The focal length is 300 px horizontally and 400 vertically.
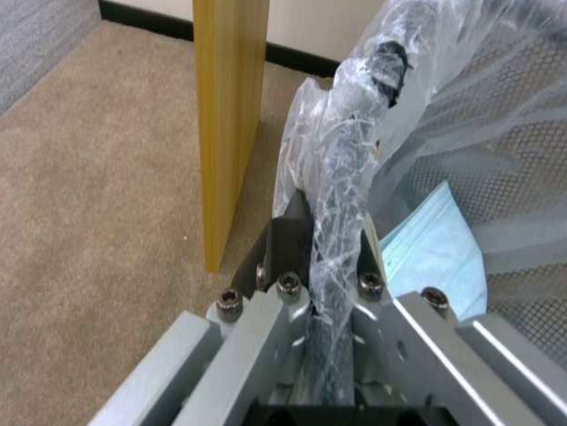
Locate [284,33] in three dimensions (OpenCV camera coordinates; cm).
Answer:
(0.4, -40.4, 88.8)

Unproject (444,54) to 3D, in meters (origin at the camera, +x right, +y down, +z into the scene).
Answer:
(0.072, -0.053, 0.131)

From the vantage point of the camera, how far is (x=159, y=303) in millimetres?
482

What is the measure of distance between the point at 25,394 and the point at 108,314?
0.117 metres

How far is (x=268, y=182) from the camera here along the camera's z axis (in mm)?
669

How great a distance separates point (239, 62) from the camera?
0.412 metres

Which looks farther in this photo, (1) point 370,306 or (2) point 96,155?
(2) point 96,155

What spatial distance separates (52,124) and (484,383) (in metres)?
0.838

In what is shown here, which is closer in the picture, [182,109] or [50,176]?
[50,176]

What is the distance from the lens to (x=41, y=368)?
1.337 ft

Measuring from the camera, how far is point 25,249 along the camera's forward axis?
49.5cm

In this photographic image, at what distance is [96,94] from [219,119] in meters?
0.560

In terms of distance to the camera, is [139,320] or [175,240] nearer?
[139,320]

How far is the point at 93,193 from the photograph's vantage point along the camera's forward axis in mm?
578

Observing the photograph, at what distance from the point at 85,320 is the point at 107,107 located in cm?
43.4

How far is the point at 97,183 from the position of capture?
0.592 metres

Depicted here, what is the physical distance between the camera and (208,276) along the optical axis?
52.2 cm
